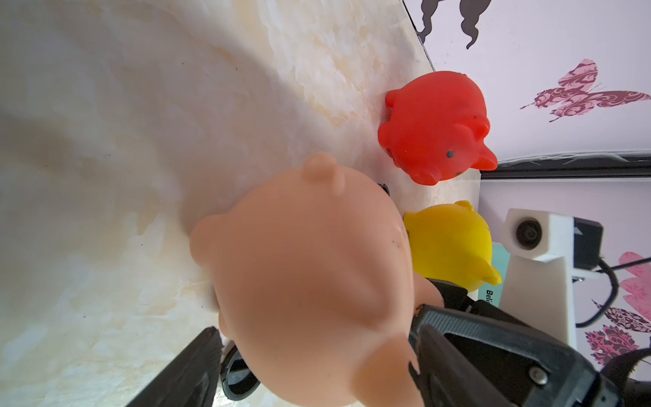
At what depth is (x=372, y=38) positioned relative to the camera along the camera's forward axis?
0.288m

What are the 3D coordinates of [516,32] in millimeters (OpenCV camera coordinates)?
(311, -262, 419)

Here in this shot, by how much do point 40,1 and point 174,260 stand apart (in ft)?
0.386

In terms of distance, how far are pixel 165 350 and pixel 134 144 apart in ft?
0.343

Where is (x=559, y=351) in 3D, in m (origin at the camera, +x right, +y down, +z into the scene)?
(0.117, 0.070, 0.133)

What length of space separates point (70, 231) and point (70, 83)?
2.35 inches

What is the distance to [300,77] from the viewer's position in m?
0.205

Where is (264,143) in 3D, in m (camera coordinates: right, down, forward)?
(-0.045, -0.041, 0.181)

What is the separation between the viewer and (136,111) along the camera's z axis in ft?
0.396

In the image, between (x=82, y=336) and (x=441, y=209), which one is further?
(x=441, y=209)

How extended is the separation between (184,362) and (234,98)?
0.140 m

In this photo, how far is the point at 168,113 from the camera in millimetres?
132

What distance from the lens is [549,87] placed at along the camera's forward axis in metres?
0.516

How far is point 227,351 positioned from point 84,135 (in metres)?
0.139

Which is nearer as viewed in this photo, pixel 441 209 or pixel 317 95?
pixel 317 95

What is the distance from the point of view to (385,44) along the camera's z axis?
31.1 cm

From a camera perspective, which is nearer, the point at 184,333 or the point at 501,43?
the point at 184,333

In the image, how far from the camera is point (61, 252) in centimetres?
10.3

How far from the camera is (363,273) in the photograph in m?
0.102

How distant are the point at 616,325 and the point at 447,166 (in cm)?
70.9

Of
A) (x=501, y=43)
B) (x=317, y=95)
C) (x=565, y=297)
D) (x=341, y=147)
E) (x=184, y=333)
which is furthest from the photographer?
(x=501, y=43)

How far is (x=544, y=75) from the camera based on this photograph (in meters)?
0.492

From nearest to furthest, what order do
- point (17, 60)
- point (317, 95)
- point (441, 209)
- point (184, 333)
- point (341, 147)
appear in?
1. point (17, 60)
2. point (184, 333)
3. point (317, 95)
4. point (341, 147)
5. point (441, 209)
